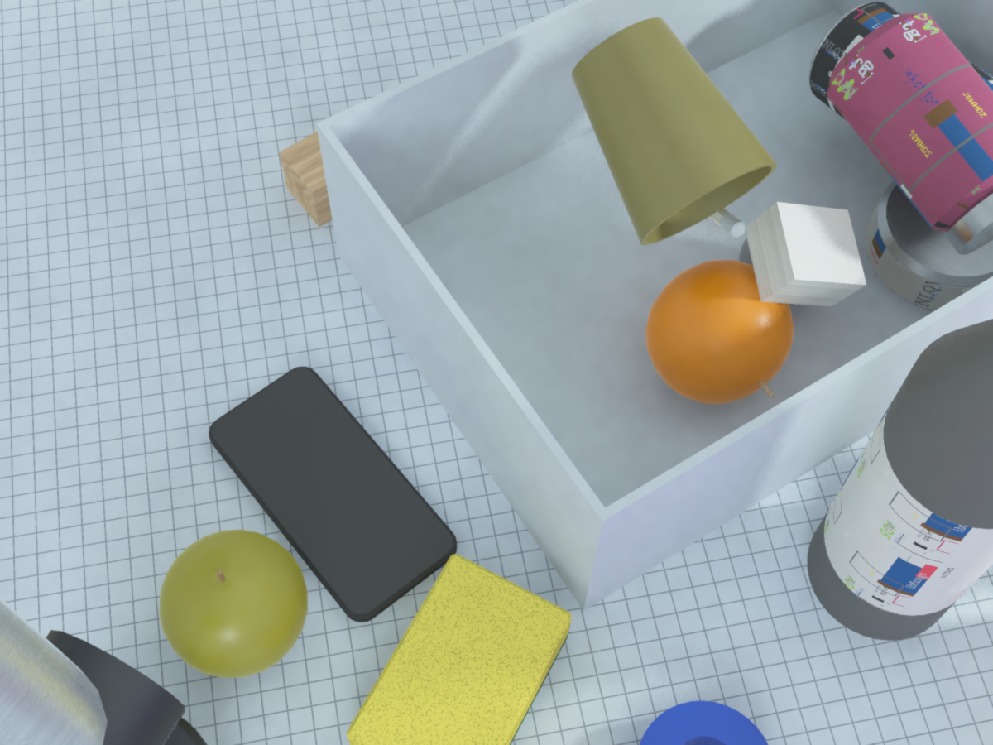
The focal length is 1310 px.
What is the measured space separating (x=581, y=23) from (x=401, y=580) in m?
0.32

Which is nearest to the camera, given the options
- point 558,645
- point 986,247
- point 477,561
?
point 558,645

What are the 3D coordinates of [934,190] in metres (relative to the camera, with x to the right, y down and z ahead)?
(0.219, -0.091, 0.656)

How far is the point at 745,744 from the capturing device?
0.63m

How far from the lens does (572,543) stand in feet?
2.08

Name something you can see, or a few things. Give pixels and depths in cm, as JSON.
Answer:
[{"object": "phone", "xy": [333, 493], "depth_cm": 69.8}, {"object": "block", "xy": [804, 255], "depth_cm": 66.2}]

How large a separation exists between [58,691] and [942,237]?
531 mm

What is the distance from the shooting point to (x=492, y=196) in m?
0.80

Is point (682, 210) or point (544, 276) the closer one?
point (682, 210)

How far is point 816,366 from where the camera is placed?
0.74 metres

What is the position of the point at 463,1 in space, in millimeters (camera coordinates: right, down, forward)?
(-22, -249, 881)

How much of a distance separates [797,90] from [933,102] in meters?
0.20

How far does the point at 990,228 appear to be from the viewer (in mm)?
645

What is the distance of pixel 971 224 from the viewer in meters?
0.65

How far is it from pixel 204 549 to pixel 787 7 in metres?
0.50

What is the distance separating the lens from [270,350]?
749mm

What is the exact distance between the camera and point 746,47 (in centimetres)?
85.2

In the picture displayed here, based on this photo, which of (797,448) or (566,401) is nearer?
(797,448)
